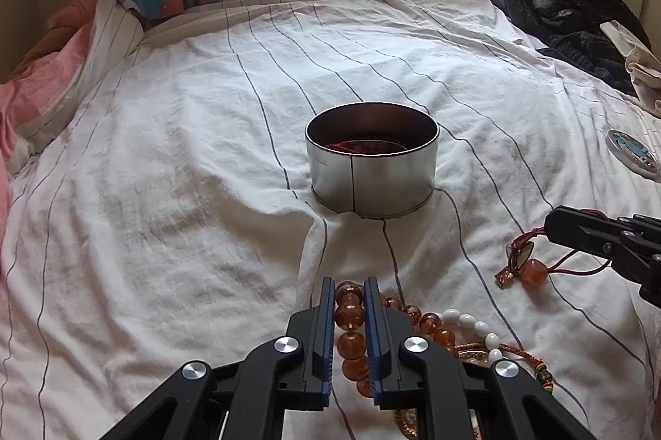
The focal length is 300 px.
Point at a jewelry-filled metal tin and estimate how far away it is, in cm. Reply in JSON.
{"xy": [353, 166], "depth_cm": 18.2}
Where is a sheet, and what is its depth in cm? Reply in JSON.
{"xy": [170, 234], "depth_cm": 17.5}
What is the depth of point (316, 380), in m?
0.070
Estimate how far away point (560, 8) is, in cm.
49.7
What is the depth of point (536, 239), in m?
0.190
